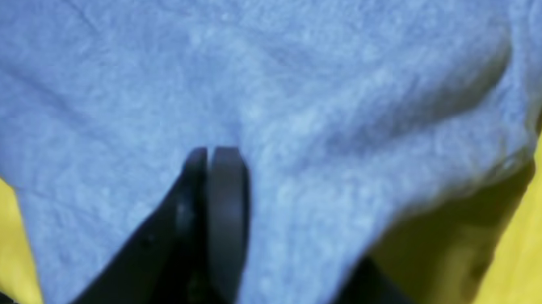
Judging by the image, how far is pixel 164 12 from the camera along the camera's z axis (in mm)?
225

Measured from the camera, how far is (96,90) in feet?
0.731

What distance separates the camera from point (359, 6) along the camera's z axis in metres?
0.197

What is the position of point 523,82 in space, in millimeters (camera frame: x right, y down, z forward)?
(88, -24, 165)

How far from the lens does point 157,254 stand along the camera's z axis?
0.081 metres

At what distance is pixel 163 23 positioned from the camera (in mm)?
224

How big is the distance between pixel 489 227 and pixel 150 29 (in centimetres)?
18.1

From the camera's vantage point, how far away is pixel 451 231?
188mm

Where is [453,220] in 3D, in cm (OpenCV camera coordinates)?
(7.6, 2.9, 18.8)

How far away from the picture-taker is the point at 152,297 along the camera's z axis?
70 mm

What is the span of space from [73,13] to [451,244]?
8.67 inches

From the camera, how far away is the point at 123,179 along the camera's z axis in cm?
20.0

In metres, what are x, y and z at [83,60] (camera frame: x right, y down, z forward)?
(-0.098, -0.047, 0.230)

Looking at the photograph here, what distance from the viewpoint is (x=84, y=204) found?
0.197m
